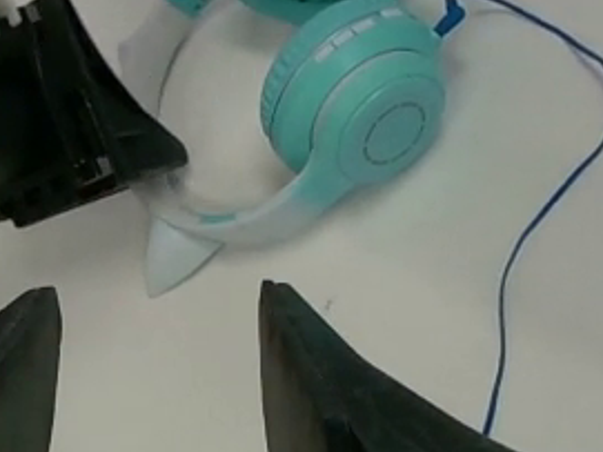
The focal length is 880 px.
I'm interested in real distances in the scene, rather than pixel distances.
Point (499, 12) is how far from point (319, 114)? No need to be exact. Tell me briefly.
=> ~5 inches
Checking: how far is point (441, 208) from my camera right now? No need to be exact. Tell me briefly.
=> It's roughly 17 inches from the lens.
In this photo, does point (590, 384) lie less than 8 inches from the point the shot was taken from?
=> no
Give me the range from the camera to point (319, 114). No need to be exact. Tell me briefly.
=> Roughly 15 inches from the viewpoint.
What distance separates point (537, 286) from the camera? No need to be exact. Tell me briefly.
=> Looks like 15 inches.
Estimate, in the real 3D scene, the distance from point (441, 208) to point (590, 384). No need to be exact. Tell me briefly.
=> I get 4 inches.
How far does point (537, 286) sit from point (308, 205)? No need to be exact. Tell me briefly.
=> About 4 inches, straight-line.
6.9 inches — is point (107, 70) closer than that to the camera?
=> no
